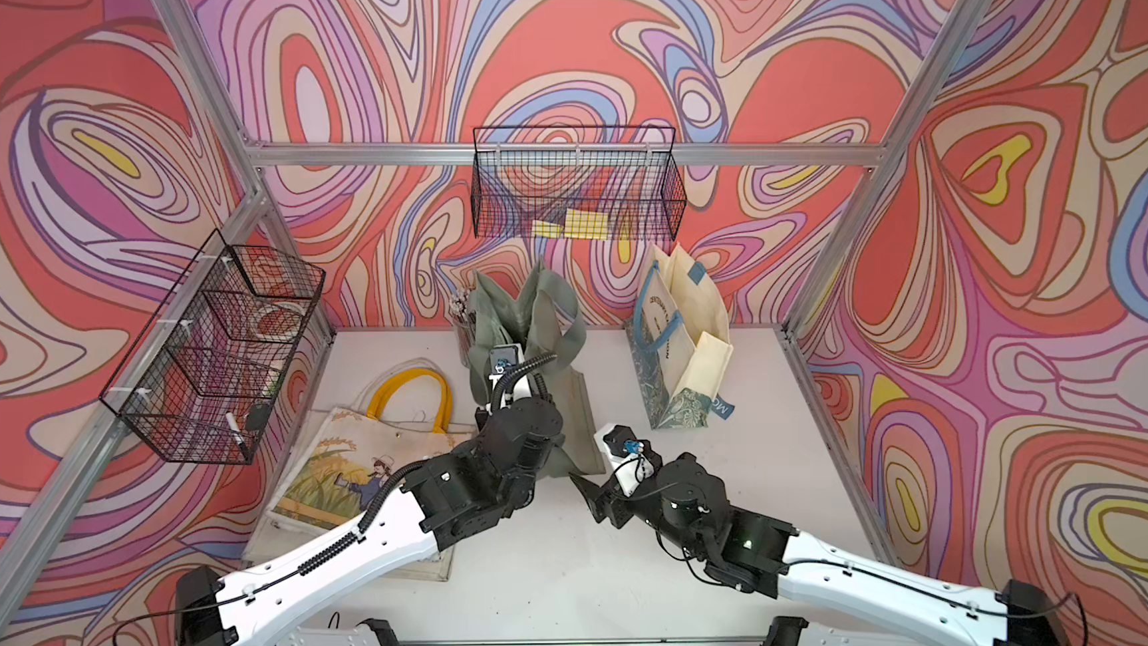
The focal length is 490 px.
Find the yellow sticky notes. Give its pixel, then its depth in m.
(576, 223), 0.934 m
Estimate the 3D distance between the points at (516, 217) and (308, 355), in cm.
61.2
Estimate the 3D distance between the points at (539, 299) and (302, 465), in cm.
57.1
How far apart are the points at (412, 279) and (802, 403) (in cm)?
93.7
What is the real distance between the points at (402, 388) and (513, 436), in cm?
71.6
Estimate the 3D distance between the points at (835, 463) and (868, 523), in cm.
12.8
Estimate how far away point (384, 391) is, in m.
1.085
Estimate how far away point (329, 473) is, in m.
0.935
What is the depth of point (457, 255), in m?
1.106
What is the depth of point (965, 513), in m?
0.763
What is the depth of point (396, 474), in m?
0.492
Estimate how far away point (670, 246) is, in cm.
109.9
